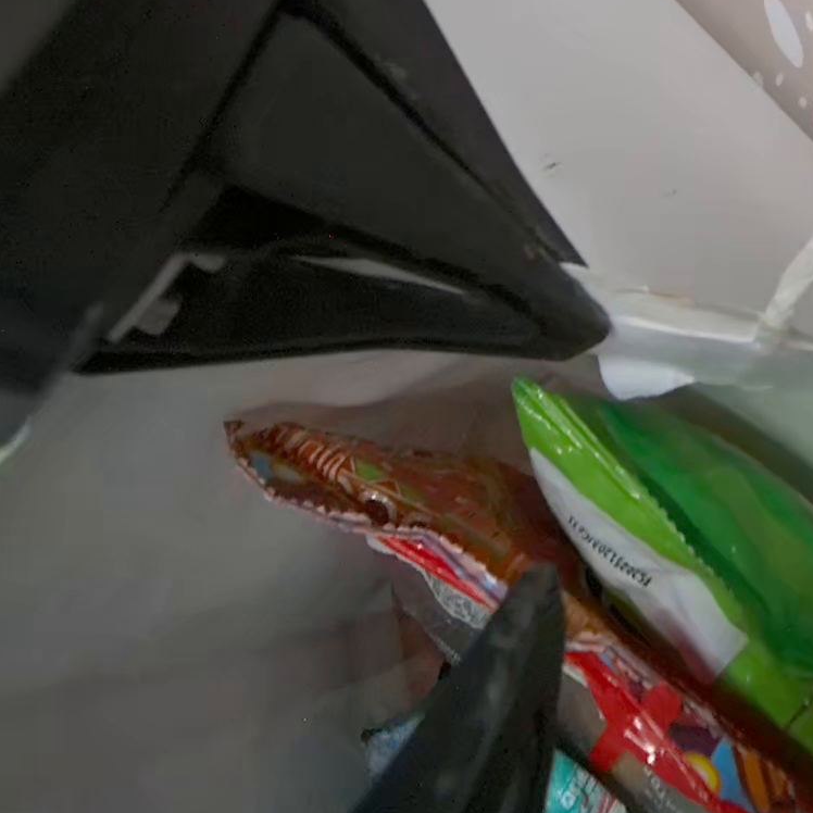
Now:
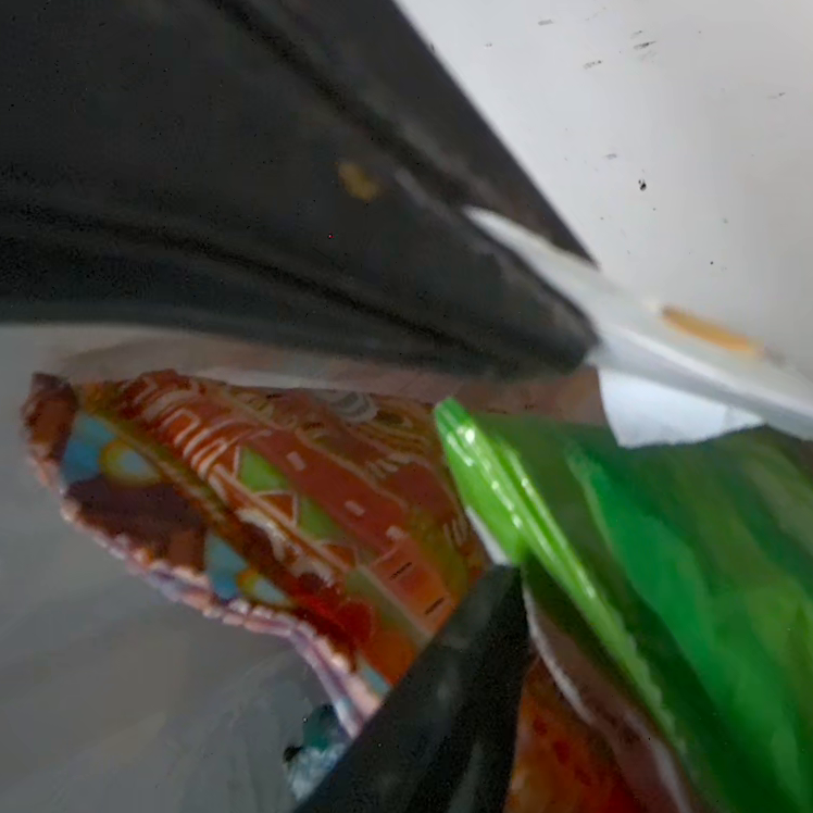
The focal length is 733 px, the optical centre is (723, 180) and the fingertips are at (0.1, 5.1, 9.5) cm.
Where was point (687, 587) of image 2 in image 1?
[669, 468]
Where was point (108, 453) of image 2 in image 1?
[273, 468]
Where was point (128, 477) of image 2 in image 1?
[289, 480]
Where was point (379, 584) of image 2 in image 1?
[461, 521]
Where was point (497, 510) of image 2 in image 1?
[557, 438]
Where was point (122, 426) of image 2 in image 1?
[273, 455]
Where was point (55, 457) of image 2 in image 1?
[252, 466]
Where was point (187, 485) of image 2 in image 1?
[324, 484]
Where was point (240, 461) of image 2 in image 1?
[355, 465]
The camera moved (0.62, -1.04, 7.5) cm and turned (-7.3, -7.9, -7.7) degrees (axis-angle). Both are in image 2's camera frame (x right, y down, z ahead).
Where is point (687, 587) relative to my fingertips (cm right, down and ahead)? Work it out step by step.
Match in image 1: (669, 468)
Lens distortion: small
With the camera's turn undone = (669, 468) rotated by (7.3, 7.9, 7.7) degrees = (740, 361)
Shift in y = 361 - 587 = -226 px
Pixels from centre = 361 - 180 = 181 px
Depth = (focal length * move down - pixels from centre * move ahead) / shift = (733 * (-1.04) - 181 * 7.5) / (-226) = (-762.32 - 1357.5) / (-226) = -2119.82 / (-226) = 9.4 cm
Right of the camera: about -0.5 cm
Down from the camera: about 4.9 cm
From the fingertips = (right, down, depth) - fingertips = (-0.5, 4.9, 9.4) - (0.1, 5.1, 9.5) = (-0.6, -0.2, -0.1) cm
Between the fingers? yes
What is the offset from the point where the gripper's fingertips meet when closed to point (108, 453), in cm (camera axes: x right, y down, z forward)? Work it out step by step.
Match in image 1: (273, 468)
Lens distortion: small
With the camera's turn undone = (273, 468) rotated by (7.3, 7.9, 7.7) degrees = (390, 300)
Shift in x = 390 - 108 = 282 px
Pixels from centre = 390 - 723 = -333 px
Depth = (focal length * move right - pixels from centre * move ahead) / shift = (733 * 0.62 - (-333) * 7.5) / 282 = (454.46 - (-2497.5)) / 282 = 2951.96 / 282 = 10.5 cm
Right of the camera: about -8.8 cm
Down from the camera: about 3.7 cm
From the fingertips = (right, down, depth) - fingertips = (-8.8, 3.7, 10.5) - (0.1, 5.1, 9.5) = (-8.9, -1.4, 1.0) cm
Between the fingers? no
